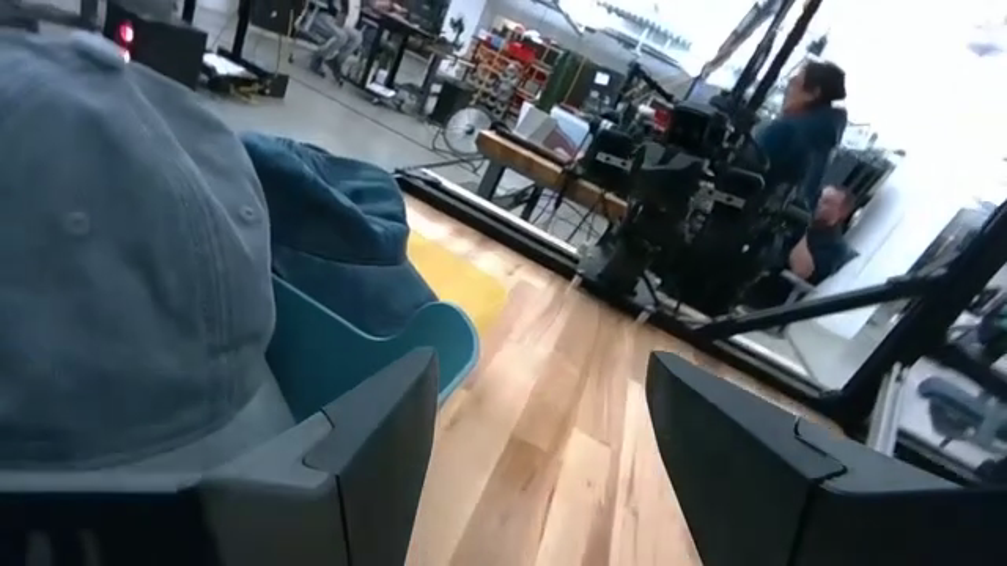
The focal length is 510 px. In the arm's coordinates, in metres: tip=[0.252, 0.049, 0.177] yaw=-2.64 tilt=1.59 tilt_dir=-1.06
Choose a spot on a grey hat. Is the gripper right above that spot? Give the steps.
Grey hat: pixel (110, 252)
Where the gripper would land: below the picture
Gap right in the picture ≈ -0.129 m
Gap up in the picture ≈ 0.058 m
Picture right, in the arm's axes = (cos(yaw), sin(yaw)) = (cos(-2.64), sin(-2.64)) = (-0.877, -0.481)
Picture up, in the arm's axes = (-sin(yaw), cos(yaw)) = (0.481, -0.877)
Move = gap right × picture right + gap up × picture up = -0.129 × (-0.877, -0.481) + 0.058 × (0.481, -0.877) = (0.141, 0.011) m
Goal = tip + move = (0.252, 0.049) + (0.141, 0.011) = (0.393, 0.060) m
Length of the move = √(0.141² + 0.011²) = 0.141 m
Lined up (within 0.02 m)? 0.141 ≥ 0.02, so no
